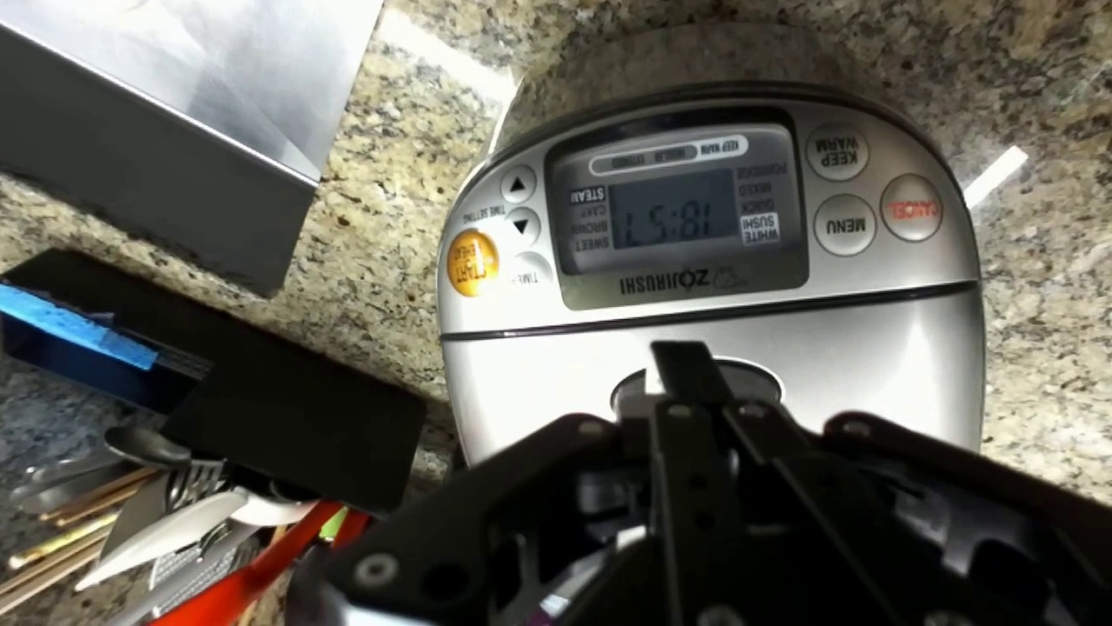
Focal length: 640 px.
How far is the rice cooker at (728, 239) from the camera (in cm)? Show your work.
Physical size ~ 19.1 cm
Edge pixels: (440, 248), (973, 232)
Size in pixels = sqrt((973 - 440)**2 + (248 - 232)**2) = 533 px
Distance from the camera = focal length * physical size / size in pixels = 640 * 19.1 / 533 = 22.9 cm
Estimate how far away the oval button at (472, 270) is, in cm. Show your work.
Physical size ~ 2.5 cm
Edge pixels: (472, 229), (472, 296)
Size in pixels = 296 - 229 = 67 px
Distance from the camera = focal length * physical size / size in pixels = 640 * 2.5 / 67 = 23.9 cm
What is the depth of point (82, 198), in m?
0.452
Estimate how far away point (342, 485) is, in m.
0.425
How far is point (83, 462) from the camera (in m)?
0.357
